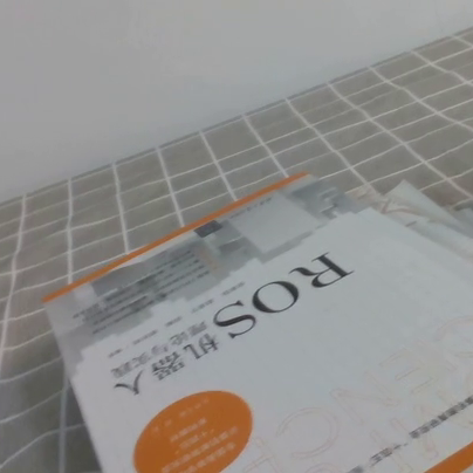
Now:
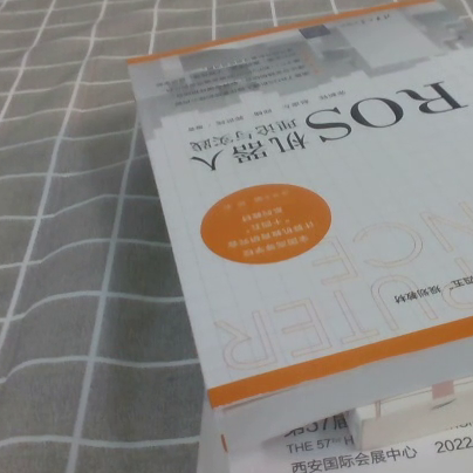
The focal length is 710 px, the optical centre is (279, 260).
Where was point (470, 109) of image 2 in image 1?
[355, 274]
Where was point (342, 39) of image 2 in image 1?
[233, 230]
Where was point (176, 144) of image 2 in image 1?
[98, 374]
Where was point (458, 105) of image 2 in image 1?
[345, 273]
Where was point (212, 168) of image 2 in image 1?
[135, 391]
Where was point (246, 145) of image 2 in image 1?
[163, 360]
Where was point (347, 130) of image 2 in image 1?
[252, 321]
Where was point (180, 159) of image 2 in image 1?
[105, 390]
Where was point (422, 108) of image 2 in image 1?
[314, 283]
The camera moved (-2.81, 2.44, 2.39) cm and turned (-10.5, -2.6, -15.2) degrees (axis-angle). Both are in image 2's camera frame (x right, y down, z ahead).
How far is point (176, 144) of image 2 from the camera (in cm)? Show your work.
Same point in image 1: (98, 374)
Lens distortion: small
Without the rotation = (98, 374) rotated by (10.5, 2.6, 15.2) degrees = (127, 198)
Shift in y = 198 - 144 = 54 px
Pixels from centre = 198 - 260 = -62 px
Depth = (focal length * move down - pixels from centre * move ahead) / shift = (710 * 2.44 - (-62) * 2.39) / 54 = (1732.4 - (-148.18)) / 54 = 1880.58 / 54 = 34.8 cm
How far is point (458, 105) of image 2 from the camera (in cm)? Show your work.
Same point in image 1: (345, 273)
Lens distortion: small
Without the rotation = (345, 273) rotated by (10.5, 2.6, 15.2) degrees = (390, 165)
Shift in x = 390 - 458 = -68 px
Pixels from centre = 390 - 279 = 111 px
Depth = (focal length * move right - pixels from centre * move ahead) / shift = (710 * (-2.81) - 111 * 2.39) / (-68) = (-1995.1 - 265.29) / (-68) = -2260.39 / (-68) = 33.2 cm
